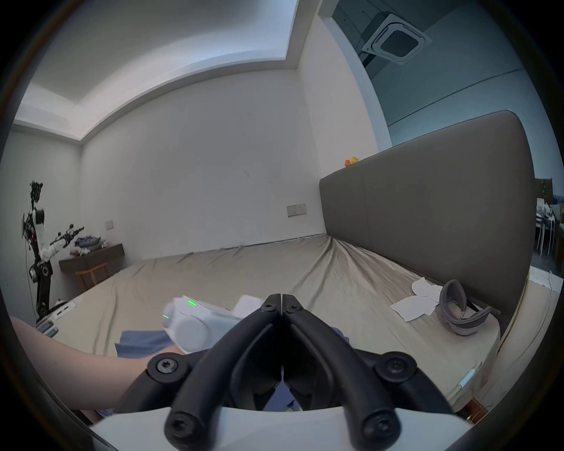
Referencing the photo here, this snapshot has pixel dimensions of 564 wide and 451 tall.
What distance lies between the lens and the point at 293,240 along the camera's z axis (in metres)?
1.455

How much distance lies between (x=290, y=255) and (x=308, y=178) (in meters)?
0.787

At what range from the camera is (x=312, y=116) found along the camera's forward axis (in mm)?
1343

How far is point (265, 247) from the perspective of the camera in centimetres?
133.1

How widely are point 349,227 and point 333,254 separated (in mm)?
241

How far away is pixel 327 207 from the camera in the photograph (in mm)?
1367

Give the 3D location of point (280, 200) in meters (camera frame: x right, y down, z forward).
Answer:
(-0.014, -0.230, 1.492)

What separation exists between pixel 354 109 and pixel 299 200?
0.913 meters

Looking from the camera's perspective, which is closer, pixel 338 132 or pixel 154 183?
pixel 338 132

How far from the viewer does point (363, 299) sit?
0.466 metres

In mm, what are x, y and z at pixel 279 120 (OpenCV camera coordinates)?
(-23, -1012, 1399)

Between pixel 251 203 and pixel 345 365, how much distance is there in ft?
4.841

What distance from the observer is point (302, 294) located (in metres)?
0.576

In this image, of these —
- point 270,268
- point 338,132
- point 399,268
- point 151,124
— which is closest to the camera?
point 399,268

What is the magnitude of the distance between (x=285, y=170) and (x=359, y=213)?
842 mm

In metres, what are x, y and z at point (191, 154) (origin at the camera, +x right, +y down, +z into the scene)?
(-0.852, -0.679, 1.342)

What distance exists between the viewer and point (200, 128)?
4.322 feet

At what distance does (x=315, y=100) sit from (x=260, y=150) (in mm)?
690

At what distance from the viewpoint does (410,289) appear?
43.1 cm

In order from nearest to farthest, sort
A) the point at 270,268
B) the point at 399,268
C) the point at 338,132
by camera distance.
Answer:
the point at 399,268 → the point at 270,268 → the point at 338,132

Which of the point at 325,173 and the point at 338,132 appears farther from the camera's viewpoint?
the point at 325,173

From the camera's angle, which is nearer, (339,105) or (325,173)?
(339,105)

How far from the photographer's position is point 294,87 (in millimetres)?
1361
